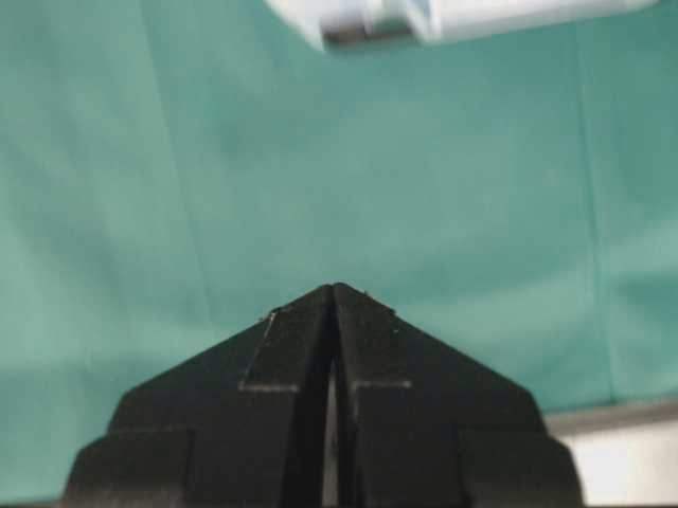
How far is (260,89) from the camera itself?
34.2 centimetres

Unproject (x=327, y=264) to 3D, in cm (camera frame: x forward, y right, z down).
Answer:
(36.7, -0.4, -0.2)

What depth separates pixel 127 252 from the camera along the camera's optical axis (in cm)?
37.4

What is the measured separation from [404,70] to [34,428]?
29.8cm

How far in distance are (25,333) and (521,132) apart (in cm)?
29.3

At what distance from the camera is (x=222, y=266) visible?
1.225ft

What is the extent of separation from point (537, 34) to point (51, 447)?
1.174ft

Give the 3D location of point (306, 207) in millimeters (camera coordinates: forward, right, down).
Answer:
(360, -15, -31)

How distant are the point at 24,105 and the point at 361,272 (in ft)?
0.63

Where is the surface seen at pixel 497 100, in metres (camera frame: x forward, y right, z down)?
(0.336, 0.079, -0.082)

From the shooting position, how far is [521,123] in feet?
1.11

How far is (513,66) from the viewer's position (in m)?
0.33

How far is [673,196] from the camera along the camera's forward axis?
1.122ft

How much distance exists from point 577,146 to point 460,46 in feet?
0.25

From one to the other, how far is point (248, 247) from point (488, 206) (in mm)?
128

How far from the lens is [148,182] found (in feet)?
1.18

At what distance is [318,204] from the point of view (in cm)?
35.8

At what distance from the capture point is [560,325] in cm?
36.5
